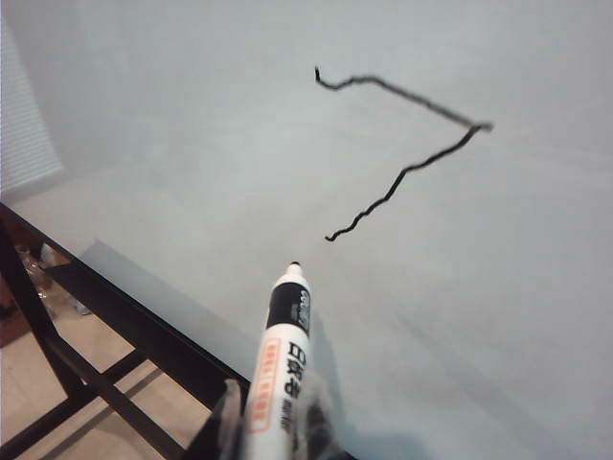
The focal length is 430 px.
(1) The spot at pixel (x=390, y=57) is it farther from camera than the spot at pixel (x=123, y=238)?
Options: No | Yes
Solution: No
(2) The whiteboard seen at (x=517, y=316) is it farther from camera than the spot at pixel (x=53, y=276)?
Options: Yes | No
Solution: No
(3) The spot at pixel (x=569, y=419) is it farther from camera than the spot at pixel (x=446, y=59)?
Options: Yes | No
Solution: Yes
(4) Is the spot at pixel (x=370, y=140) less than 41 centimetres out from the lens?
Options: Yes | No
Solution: Yes
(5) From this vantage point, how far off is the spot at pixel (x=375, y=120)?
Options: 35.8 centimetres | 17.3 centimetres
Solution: 17.3 centimetres
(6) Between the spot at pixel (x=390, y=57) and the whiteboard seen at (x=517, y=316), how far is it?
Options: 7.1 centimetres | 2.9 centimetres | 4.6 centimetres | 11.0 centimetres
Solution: 11.0 centimetres
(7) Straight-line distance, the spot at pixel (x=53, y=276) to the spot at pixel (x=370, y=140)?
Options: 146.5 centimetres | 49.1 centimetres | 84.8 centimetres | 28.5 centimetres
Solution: 49.1 centimetres
